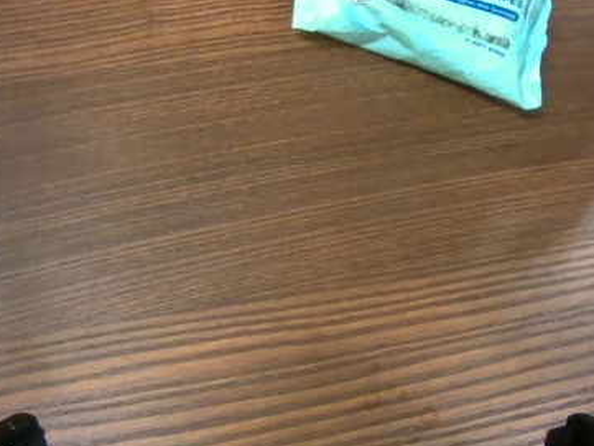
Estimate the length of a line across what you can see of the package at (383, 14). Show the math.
Physical size: about 12.3 cm
Edge pixels: (295, 3), (544, 34)
Size in pixels = sqrt((544 - 295)^2 + (34 - 3)^2) = 251 px
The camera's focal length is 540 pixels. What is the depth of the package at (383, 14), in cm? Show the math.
Depth = focal length * physical size / size in pixels = 540 * 12.3 / 251 = 26.5 cm
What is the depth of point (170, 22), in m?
0.26
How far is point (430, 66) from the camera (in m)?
0.26
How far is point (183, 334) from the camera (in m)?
0.25
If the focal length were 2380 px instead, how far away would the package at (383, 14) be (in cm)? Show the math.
Depth = focal length * physical size / size in pixels = 2380 * 12.3 / 251 = 116.6 cm
